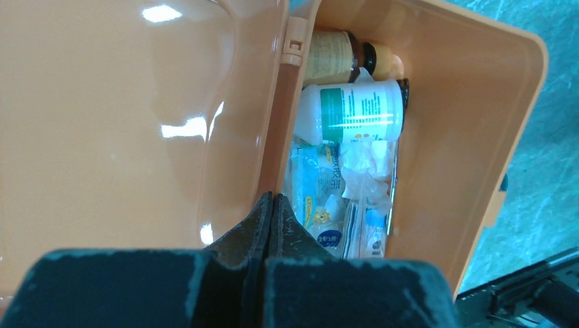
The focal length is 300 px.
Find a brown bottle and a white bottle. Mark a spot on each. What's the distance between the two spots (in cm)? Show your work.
Brown bottle: pixel (341, 54), depth ≈ 20.8 cm
White bottle: pixel (348, 112), depth ≈ 20.9 cm
Gap in the image plane ≈ 4.1 cm
Depth gap = 20.9 - 20.8 = 0.1 cm
Straight-line distance = √(gap in the image plane² + depth gap²) = √(4.1² + 0.1²) = 4.1 cm
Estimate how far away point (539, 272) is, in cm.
47.5
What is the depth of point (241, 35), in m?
0.211
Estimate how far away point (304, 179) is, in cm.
22.6
